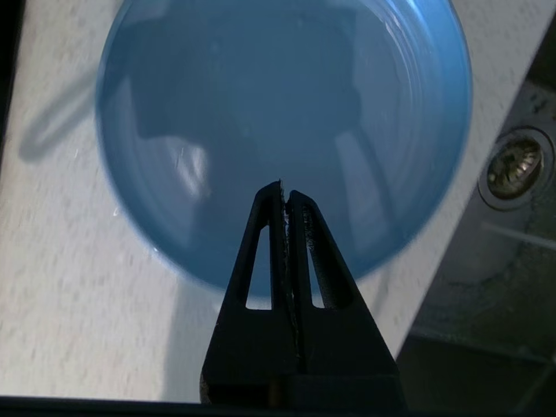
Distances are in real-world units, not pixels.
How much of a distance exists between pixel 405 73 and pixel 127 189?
179mm

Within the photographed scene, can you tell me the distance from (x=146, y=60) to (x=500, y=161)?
0.507 m

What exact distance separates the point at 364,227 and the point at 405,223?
26mm

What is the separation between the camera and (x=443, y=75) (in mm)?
231

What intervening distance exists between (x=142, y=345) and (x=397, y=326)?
18.3 centimetres

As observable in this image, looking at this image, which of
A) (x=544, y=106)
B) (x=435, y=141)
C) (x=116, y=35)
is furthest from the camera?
(x=544, y=106)

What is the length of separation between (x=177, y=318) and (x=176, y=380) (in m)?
0.049

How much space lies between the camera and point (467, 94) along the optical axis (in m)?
0.228

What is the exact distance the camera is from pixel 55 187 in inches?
7.90

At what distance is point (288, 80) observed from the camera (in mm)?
218

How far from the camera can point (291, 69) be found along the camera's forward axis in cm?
21.7

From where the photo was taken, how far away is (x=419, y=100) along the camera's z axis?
24.0 centimetres

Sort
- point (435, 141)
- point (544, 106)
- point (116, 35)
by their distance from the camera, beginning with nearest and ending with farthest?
1. point (116, 35)
2. point (435, 141)
3. point (544, 106)

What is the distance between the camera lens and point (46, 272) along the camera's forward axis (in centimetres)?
21.0

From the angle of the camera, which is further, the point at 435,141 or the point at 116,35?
the point at 435,141

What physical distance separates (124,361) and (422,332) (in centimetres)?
46.4

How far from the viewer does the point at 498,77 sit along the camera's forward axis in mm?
260

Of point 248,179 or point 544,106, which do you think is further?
point 544,106

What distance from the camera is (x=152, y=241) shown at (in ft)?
0.663

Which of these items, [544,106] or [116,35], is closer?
[116,35]

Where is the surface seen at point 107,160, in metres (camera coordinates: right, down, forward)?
(-0.089, -0.025, 0.188)

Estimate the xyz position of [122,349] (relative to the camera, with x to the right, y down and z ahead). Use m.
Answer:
(-0.103, 0.094, 0.236)

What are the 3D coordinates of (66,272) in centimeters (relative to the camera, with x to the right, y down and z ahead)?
(-12.8, 3.9, 21.4)
